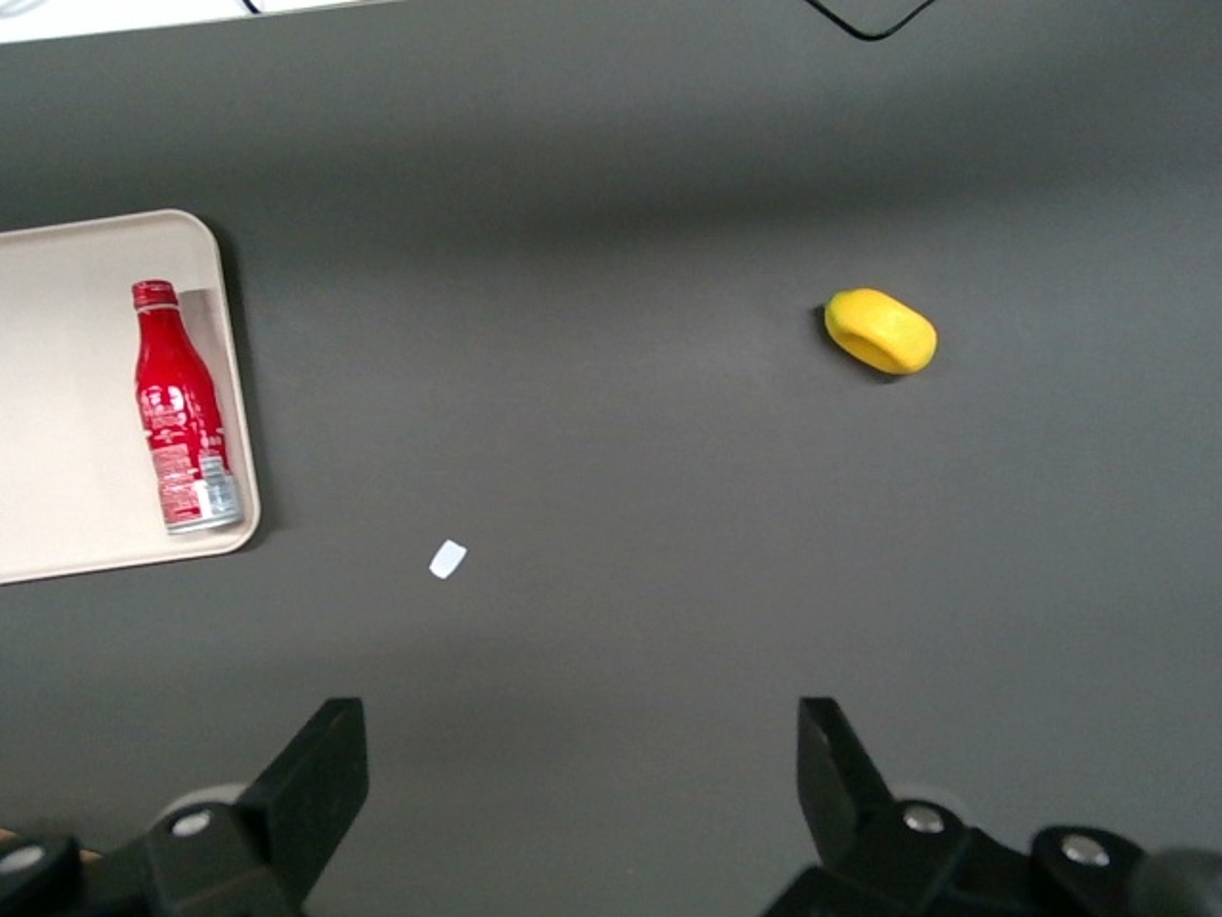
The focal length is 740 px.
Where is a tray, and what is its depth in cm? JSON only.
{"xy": [79, 486], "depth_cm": 58.2}
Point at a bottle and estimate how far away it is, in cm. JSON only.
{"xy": [176, 396], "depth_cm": 55.1}
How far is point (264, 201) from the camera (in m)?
0.575
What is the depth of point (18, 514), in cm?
58.2
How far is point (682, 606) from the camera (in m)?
0.590
